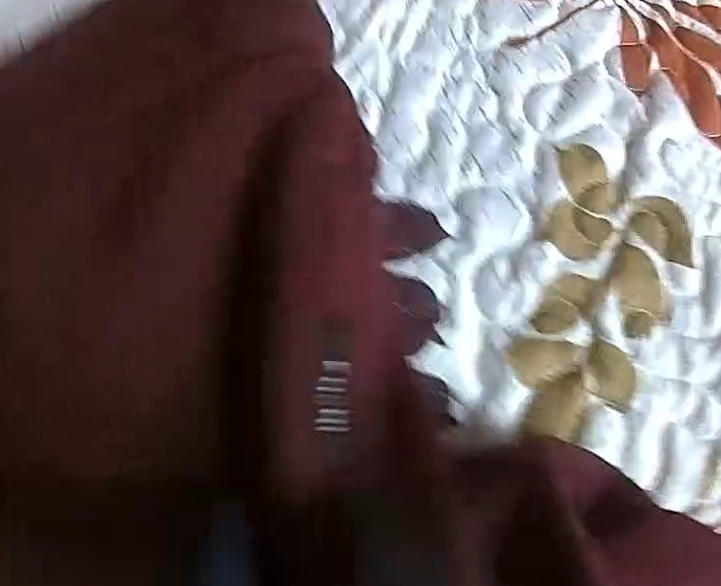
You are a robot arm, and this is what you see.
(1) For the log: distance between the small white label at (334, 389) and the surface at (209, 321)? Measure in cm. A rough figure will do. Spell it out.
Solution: four centimetres
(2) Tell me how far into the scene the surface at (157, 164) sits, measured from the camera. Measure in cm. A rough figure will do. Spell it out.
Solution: fifteen centimetres
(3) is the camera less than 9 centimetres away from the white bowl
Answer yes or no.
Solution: no white bowl in this image
